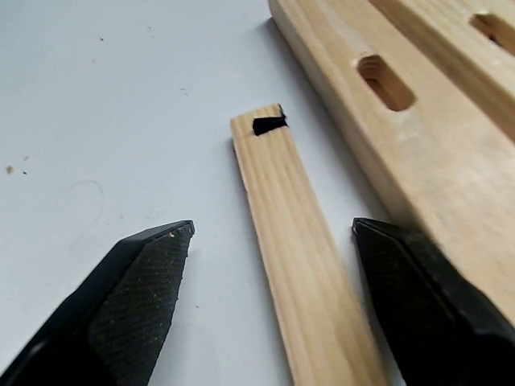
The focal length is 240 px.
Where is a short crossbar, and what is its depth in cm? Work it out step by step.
Location: (298, 266)
Edge pixels: (263, 262), (335, 243)
Size in the image = sqrt((335 - 263)^2 + (262 - 243)^2) = 74 px
Real size: about 2.6 cm
Distance = focal length * real size / size in the image = 240 * 2.6 / 74 = 8.4 cm
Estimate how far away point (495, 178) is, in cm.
7.8
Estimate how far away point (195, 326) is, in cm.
8.9
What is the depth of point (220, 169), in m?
0.119
